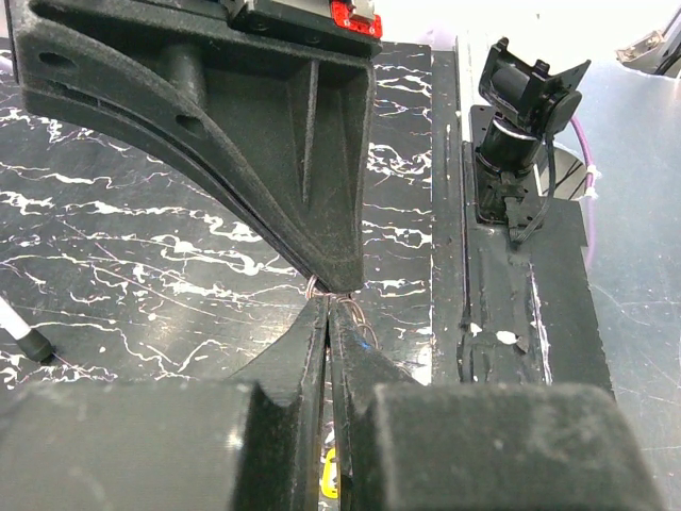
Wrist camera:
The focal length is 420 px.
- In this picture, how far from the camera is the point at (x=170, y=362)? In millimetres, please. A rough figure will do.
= 361
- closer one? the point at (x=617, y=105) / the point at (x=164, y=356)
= point at (x=164, y=356)
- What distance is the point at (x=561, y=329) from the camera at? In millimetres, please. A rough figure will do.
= 381
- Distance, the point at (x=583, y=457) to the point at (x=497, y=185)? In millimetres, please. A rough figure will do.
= 485
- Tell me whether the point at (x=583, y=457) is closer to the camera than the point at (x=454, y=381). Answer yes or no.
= yes
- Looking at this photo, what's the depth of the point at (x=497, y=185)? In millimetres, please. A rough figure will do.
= 474
